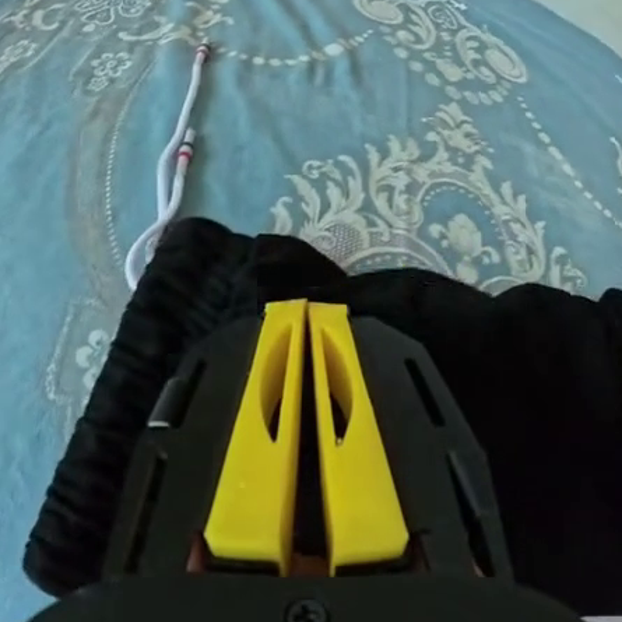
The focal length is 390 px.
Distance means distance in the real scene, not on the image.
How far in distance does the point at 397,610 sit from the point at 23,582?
28.0cm

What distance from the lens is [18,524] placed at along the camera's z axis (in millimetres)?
193

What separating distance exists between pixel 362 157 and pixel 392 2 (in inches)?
14.38

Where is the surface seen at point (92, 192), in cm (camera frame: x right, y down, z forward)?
(-18.0, -9.9, 28.9)

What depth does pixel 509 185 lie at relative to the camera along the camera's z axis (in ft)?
1.291

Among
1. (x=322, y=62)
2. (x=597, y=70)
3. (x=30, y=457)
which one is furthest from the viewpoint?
(x=597, y=70)

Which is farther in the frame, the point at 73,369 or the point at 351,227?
the point at 351,227

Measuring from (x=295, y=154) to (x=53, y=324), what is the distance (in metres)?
0.248

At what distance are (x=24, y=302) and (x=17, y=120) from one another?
20.3 cm

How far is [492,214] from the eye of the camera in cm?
37.1

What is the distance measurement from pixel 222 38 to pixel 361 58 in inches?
6.51

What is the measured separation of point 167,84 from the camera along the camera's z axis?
344mm

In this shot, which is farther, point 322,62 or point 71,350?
point 322,62

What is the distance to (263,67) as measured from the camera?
37.9 centimetres

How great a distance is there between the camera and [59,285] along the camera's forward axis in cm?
25.7

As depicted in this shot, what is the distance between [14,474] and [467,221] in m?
0.430

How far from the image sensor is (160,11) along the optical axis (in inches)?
15.26

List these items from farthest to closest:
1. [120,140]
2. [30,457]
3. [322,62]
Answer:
1. [322,62]
2. [120,140]
3. [30,457]

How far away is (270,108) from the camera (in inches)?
14.14

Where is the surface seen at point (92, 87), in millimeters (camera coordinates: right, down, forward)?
(-221, -229, 329)

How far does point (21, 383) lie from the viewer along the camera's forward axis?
227mm

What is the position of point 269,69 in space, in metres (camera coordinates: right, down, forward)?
(-0.044, -0.261, 0.380)
